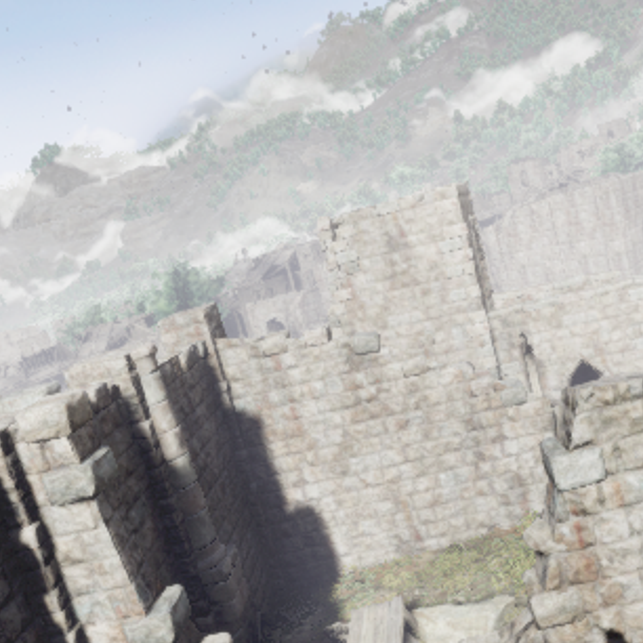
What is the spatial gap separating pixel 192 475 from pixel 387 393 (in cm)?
613

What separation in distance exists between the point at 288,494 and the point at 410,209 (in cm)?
989

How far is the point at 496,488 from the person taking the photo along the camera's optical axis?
60.0ft

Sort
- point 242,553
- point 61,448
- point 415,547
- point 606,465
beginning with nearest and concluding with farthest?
point 606,465, point 61,448, point 242,553, point 415,547

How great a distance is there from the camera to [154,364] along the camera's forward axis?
46.4ft

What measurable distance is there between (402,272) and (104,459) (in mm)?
14302

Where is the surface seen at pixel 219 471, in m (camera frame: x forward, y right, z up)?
(17.47, -2.54, -3.91)

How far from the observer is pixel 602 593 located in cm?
887

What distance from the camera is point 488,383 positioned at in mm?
17818

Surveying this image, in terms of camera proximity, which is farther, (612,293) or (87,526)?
(612,293)

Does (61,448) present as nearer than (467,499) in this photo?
Yes

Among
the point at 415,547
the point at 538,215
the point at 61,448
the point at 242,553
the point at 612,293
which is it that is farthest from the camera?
the point at 538,215

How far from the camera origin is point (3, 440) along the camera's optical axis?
9.51 meters

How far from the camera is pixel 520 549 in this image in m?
17.0

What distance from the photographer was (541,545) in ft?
29.6

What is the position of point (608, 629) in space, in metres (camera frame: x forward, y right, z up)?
(8.94, 4.05, -4.34)

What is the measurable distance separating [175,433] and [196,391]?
10.5ft

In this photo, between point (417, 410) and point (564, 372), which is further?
point (564, 372)

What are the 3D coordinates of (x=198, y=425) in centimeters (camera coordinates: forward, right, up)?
(1694, -296, -262)

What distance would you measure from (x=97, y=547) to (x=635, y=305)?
18.6m

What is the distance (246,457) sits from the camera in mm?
18803

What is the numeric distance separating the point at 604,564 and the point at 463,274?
14.1 m

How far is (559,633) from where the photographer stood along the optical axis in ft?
29.6
